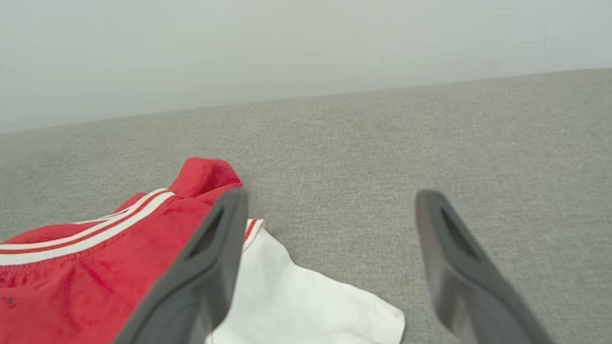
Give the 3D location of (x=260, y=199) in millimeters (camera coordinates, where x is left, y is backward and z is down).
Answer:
(37, -349, 22)

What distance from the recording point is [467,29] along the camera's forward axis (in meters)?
0.58

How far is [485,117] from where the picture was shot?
1.282 ft

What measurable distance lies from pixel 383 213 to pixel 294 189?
0.257ft

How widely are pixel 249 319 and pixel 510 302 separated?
0.18 metres

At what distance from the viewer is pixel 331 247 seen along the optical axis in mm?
294

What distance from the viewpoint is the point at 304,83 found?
2.166 feet

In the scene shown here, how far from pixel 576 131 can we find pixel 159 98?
59.7 centimetres

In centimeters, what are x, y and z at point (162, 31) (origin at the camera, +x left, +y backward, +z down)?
(21.3, -63.9, -21.0)

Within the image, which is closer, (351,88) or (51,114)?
(351,88)

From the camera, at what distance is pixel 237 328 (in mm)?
218

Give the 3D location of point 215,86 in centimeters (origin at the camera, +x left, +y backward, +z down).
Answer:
(14.4, -68.2, -13.7)

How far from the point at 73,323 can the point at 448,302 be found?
0.767ft

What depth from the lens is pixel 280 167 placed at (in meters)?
0.38

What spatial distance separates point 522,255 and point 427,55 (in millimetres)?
418

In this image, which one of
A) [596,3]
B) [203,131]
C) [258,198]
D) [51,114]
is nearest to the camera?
[258,198]

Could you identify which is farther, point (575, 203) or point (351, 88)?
point (351, 88)

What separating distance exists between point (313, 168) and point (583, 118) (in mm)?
247

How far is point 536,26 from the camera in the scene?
57.1 centimetres

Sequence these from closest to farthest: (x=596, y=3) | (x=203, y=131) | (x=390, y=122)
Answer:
(x=390, y=122), (x=203, y=131), (x=596, y=3)

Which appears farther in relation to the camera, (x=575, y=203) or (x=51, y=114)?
(x=51, y=114)

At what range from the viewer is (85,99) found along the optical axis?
727mm

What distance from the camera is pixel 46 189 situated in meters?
0.42
